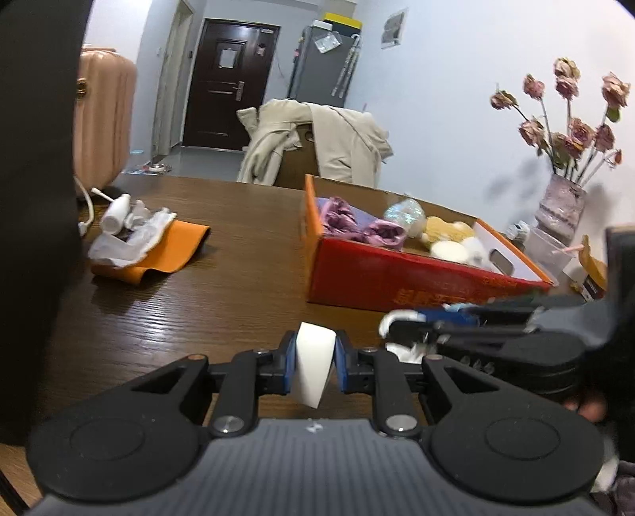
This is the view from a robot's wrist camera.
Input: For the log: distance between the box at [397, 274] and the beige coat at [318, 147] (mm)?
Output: 890
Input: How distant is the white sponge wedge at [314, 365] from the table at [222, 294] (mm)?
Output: 156
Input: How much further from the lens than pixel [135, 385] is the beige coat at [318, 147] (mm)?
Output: 967
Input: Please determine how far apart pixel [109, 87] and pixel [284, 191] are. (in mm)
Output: 382
